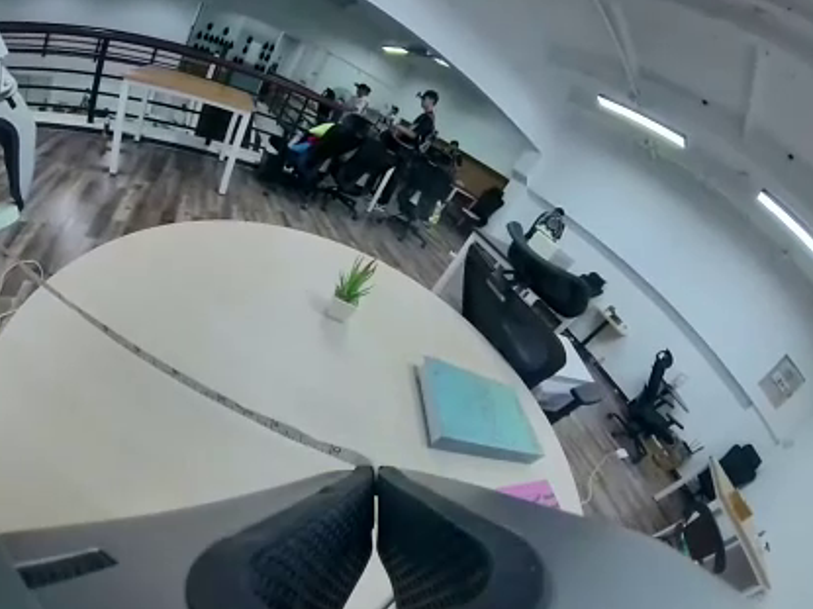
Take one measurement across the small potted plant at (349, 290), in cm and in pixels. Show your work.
True size ≈ 12.3 cm
Opposite edges: (331, 316), (371, 260)
Apparent size = sqrt((371 - 331)^2 + (316 - 260)^2) = 69 px
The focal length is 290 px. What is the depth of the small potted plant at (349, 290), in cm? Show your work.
Depth = focal length * true size / apparent size = 290 * 12.3 / 69 = 51.7 cm
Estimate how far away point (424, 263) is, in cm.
333.0
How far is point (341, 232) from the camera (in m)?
2.82
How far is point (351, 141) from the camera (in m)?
2.39
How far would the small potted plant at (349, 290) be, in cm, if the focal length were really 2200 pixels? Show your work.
Depth = focal length * true size / apparent size = 2200 * 12.3 / 69 = 392.2 cm
